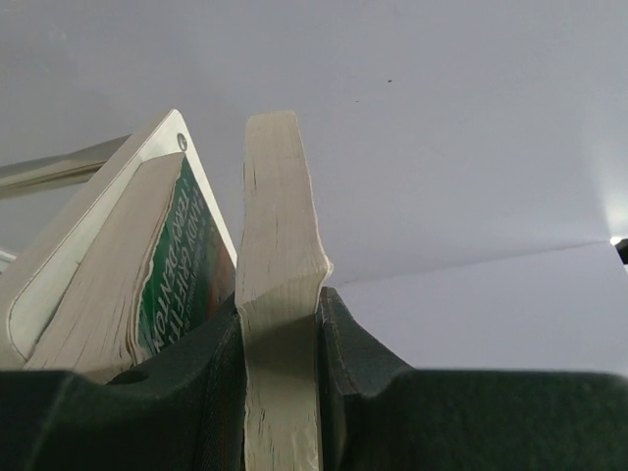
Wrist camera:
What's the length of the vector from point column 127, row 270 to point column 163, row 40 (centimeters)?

The distance from point column 127, row 270 to point column 163, row 40 is 19.2 centimeters.

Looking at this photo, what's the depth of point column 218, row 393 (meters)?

In camera coordinates, point column 218, row 393 has a depth of 0.082 meters.

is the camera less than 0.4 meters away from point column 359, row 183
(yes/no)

no

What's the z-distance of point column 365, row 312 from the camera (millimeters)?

The z-distance from the camera to point column 365, row 312 is 897 millimeters.

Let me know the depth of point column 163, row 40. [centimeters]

From the lens, point column 163, row 40 is about 27.4 centimeters away.

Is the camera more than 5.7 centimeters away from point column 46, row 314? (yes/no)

yes

